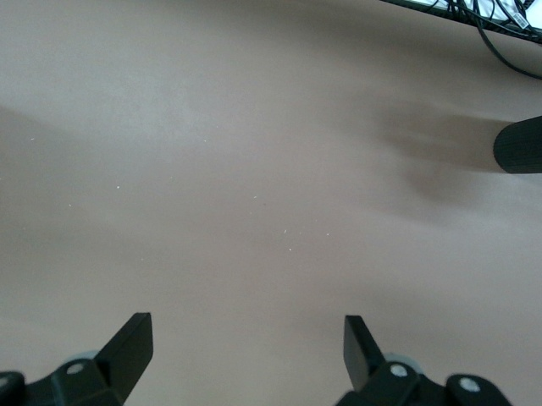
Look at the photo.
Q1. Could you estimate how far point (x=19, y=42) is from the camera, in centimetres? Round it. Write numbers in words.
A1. sixty-one centimetres

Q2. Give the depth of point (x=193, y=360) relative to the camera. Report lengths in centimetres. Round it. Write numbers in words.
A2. sixty-five centimetres

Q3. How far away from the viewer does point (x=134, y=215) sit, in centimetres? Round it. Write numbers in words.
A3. sixty-three centimetres

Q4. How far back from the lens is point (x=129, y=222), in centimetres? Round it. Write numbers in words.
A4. sixty-three centimetres

